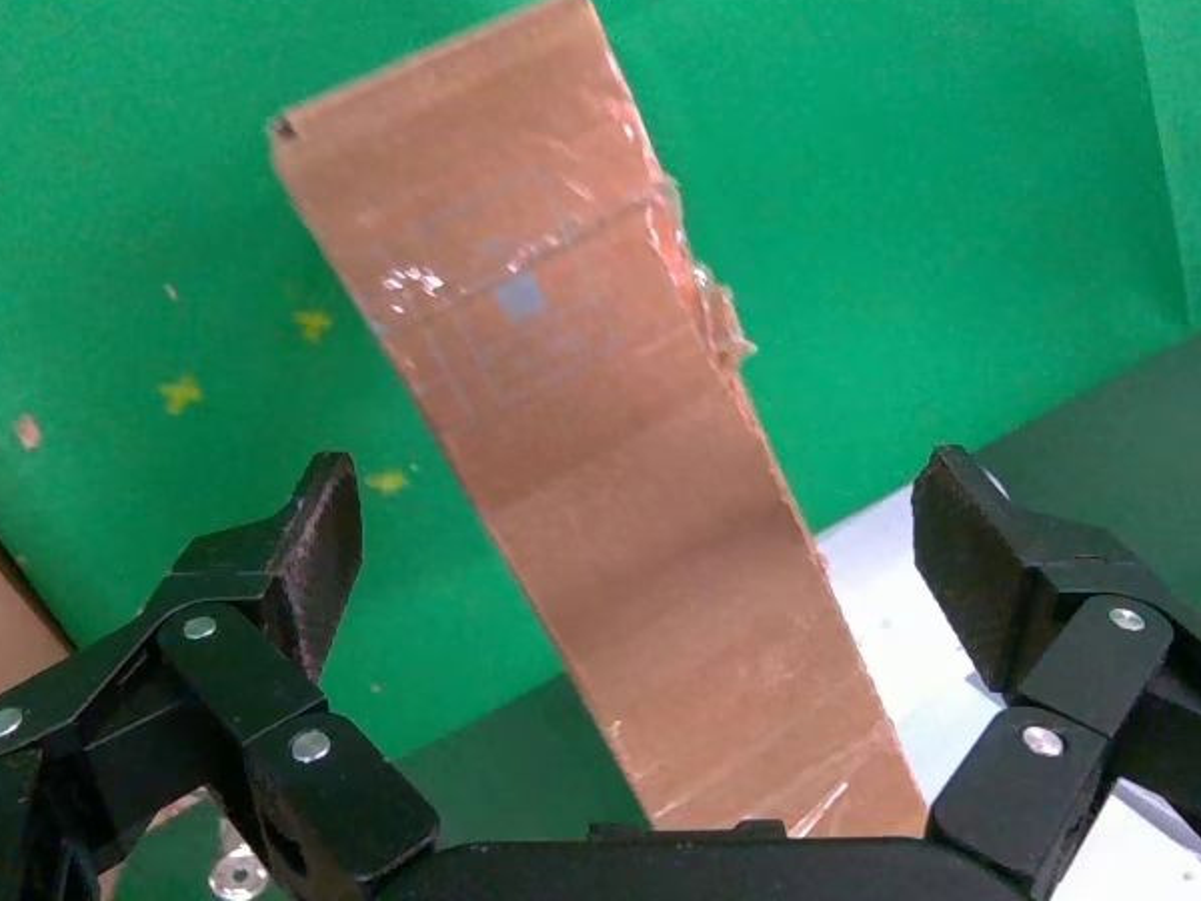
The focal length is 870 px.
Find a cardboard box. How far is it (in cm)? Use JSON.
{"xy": [469, 169], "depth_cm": 12.7}
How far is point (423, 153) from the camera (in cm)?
12.5
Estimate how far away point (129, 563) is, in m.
0.349
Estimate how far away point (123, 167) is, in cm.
30.7
